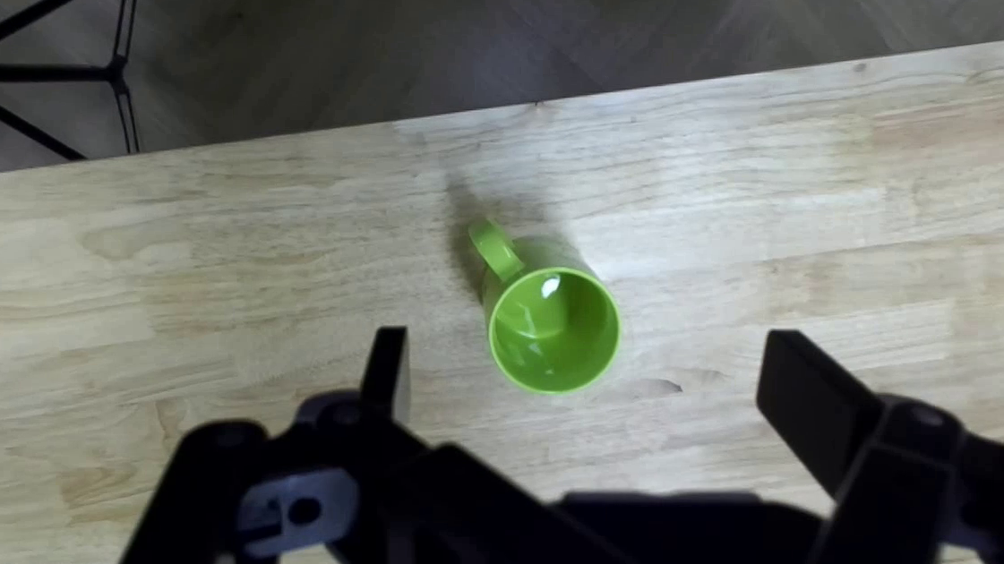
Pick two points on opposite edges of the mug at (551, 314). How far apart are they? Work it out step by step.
Actual span ≈ 11.4 cm
Opposite edges: (537, 236), (565, 392)
Span in the image = √((565 - 537)² + (392 - 236)²) = 158 px
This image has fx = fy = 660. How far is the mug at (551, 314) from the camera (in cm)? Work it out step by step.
Distance = focal length × actual span / span in the image = 660 × 11.4 / 158 = 47.6 cm
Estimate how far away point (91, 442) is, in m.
0.532
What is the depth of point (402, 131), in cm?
47.1
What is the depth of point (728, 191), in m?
0.489
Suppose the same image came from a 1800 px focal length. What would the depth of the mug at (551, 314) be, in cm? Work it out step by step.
Distance = focal length × actual span / span in the image = 1800 × 11.4 / 158 = 129.9 cm
